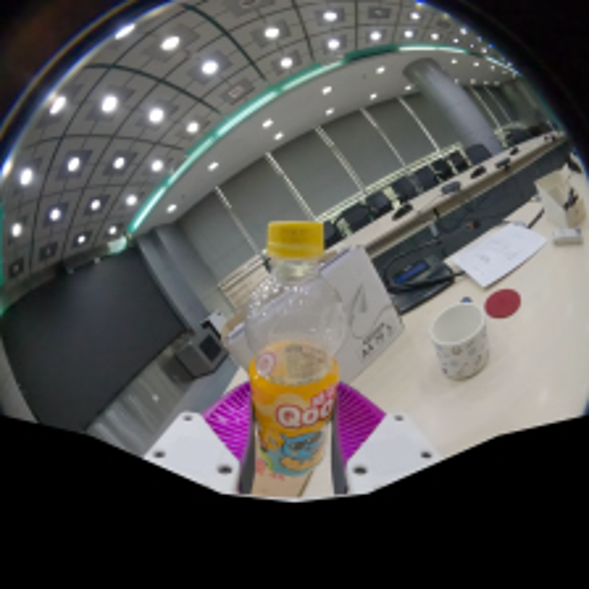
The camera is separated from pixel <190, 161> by 290.6 centimeters.
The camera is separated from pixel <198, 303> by 429.8 centimeters.
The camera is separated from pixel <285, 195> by 473.9 centimeters.
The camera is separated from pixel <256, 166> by 456.5 centimeters.
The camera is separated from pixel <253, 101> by 239.3 centimeters.
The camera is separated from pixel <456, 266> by 52.3 centimeters.
